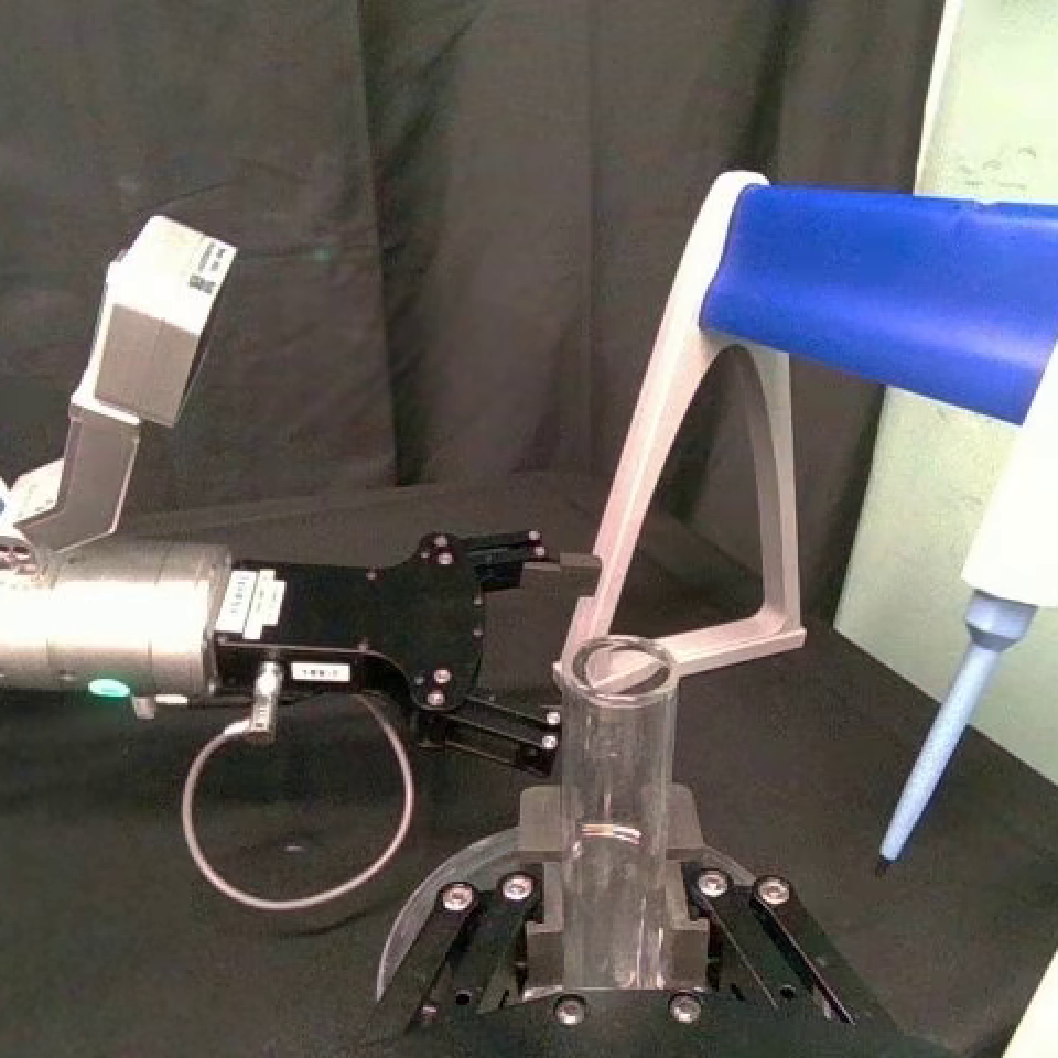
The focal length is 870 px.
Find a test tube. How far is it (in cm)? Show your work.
Location: (622, 761)
Endpoints: (563, 813), (666, 813)
Apparent size = 666 - 563 = 103 px
Real size ≈ 1.6 cm
Distance = focal length × real size / apparent size = 870 × 1.6 / 103 = 13.5 cm
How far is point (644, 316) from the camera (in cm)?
80.4
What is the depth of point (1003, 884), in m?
0.377
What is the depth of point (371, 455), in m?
0.772
